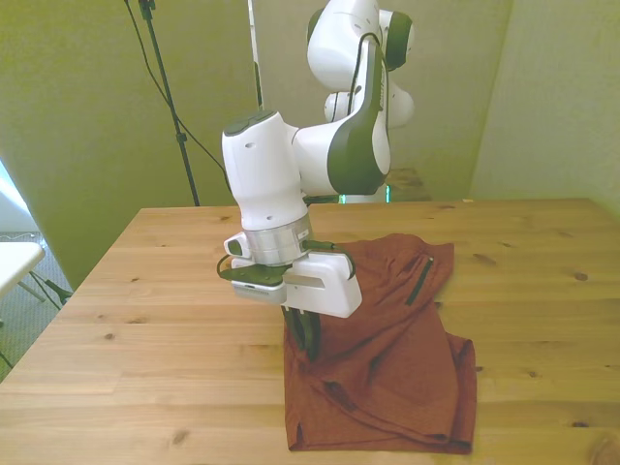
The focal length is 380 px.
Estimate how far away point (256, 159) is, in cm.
43.2
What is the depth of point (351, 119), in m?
0.49
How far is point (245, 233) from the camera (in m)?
0.48
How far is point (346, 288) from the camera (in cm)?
46.1
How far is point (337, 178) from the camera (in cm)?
47.7
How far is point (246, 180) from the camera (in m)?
0.44
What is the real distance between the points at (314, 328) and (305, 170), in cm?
22.8
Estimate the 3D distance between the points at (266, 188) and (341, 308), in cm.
16.9
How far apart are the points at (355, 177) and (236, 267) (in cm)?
22.1
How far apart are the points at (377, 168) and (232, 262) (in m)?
0.24
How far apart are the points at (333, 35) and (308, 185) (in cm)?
24.9
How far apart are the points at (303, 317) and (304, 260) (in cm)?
9.7
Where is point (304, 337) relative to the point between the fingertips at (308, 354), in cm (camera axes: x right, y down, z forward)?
-0.5, -3.2, -2.8
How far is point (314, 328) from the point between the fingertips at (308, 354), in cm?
4.7
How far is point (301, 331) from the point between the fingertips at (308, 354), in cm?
5.1
